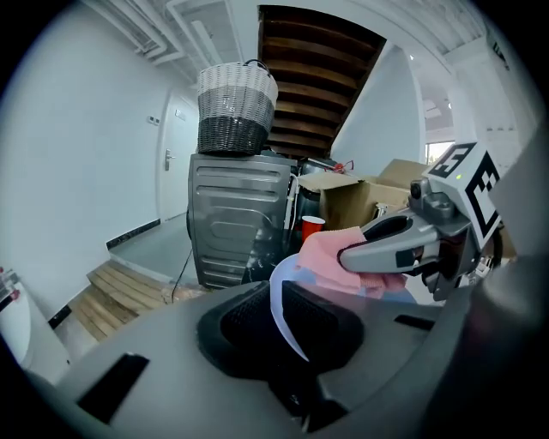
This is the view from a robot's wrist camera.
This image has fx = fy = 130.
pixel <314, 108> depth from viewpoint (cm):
149.3
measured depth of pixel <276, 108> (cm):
149.8
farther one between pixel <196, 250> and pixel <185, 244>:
pixel <185, 244>
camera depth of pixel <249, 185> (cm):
59.3
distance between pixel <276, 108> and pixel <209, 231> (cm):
187.1
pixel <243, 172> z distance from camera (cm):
57.5
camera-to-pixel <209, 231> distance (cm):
65.2
